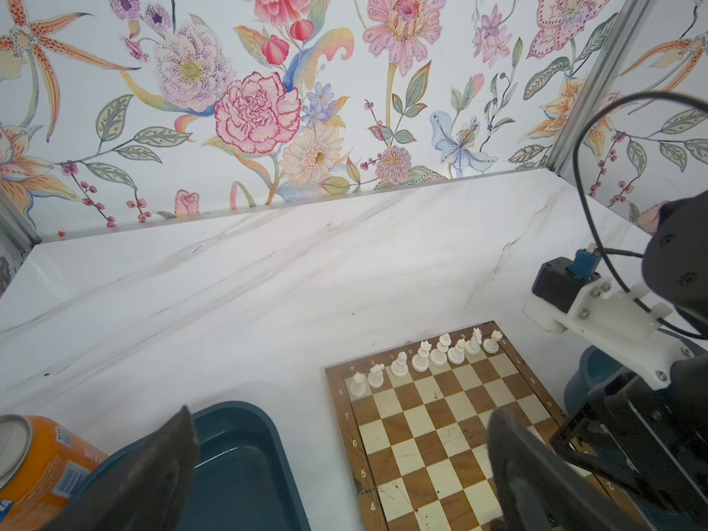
From where this photo was taken, how far away is the point at (477, 485) in mm?
~288 mm
Quick check: how far is the point at (556, 491) from the point at (408, 311) in mm?
~375 mm
Estimate the camera's range to the point at (529, 271). (Unit: mm)
~515 mm
